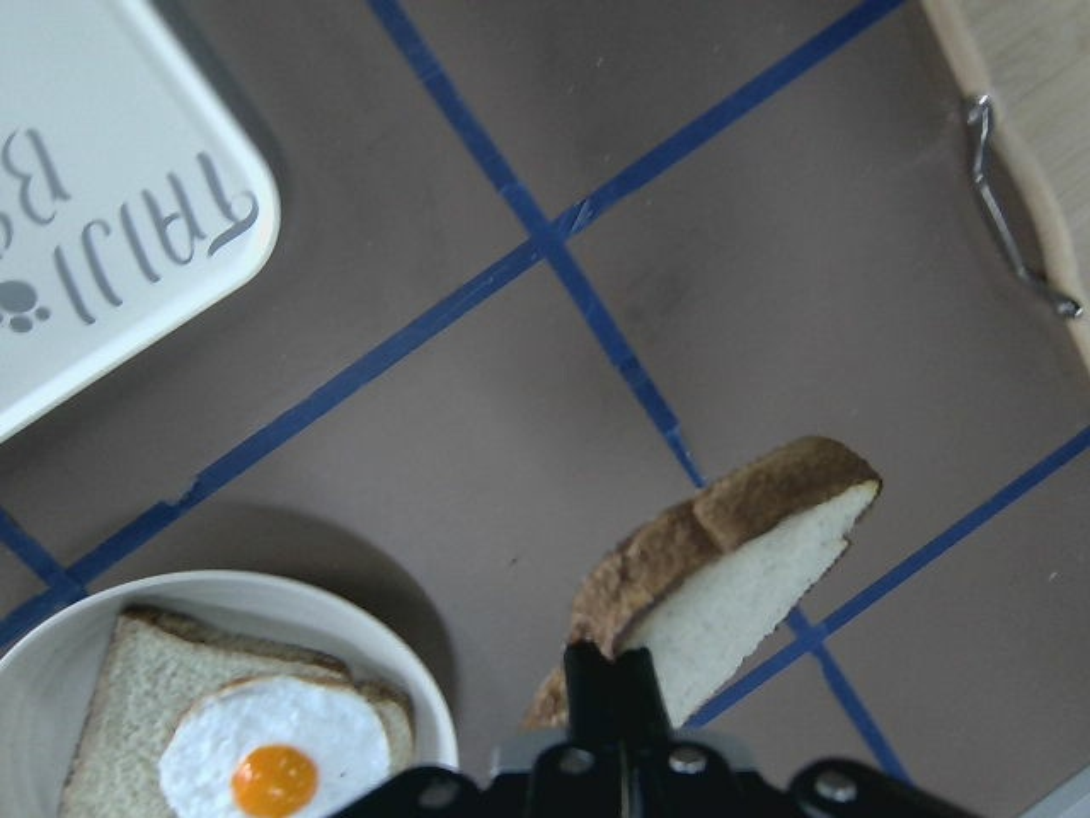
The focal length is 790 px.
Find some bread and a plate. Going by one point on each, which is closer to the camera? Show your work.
Bread: pixel (705, 578), depth ~ 15.3 cm
Plate: pixel (51, 672), depth ~ 32.7 cm
Depths: 15.3 < 32.7
Answer: bread
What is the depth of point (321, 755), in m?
0.34
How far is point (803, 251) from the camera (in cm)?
34.6
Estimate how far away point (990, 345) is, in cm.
37.4
